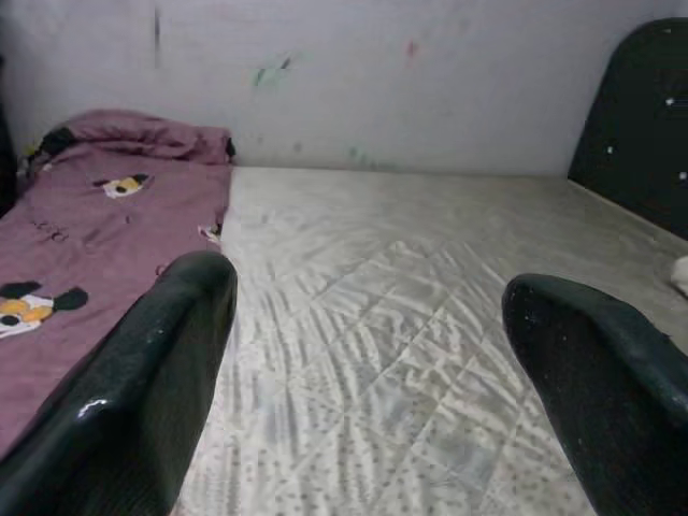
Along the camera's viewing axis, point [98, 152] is 114.8 centimeters out.
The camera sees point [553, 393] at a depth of 8.5 centimeters.
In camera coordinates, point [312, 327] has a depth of 70.5 centimeters.
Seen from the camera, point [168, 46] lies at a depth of 116.8 centimeters.
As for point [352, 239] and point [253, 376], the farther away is point [352, 239].
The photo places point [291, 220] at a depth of 104.0 centimeters.
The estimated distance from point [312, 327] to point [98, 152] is 84.3 centimeters.
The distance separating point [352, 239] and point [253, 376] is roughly 46.5 centimeters.
